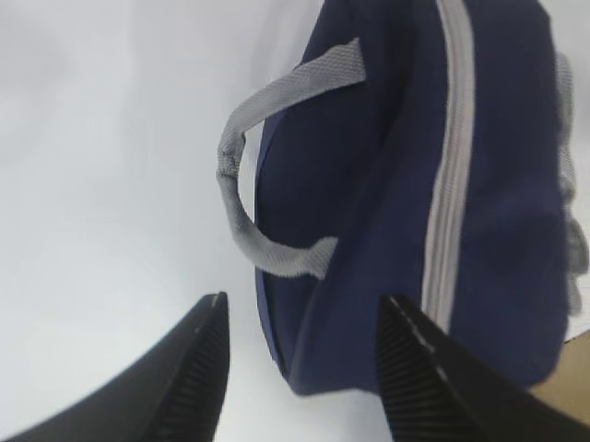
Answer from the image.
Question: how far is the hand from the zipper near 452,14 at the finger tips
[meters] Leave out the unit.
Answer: 0.170

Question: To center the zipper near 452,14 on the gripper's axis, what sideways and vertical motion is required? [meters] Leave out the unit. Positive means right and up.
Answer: 0.071, 0.080

